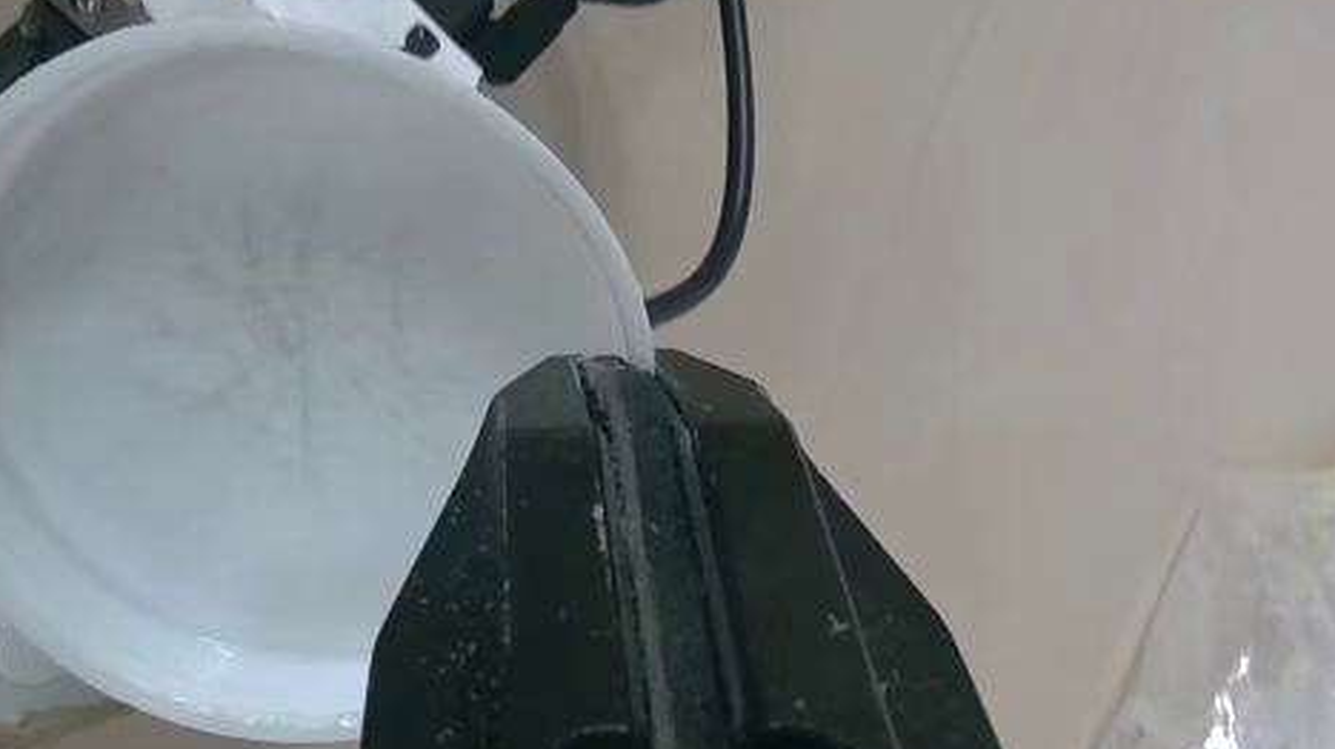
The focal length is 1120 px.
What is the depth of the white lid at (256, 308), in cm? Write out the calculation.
True size ≈ 6.3 cm
Edge pixels: (12, 617), (442, 75)
Size in pixels = sqrt((442 - 12)^2 + (617 - 75)^2) = 692 px
Depth = focal length * true size / size in pixels = 1120 * 6.3 / 692 = 10.2 cm
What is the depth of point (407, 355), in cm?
11.6
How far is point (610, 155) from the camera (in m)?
0.31
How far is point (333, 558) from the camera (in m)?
0.12
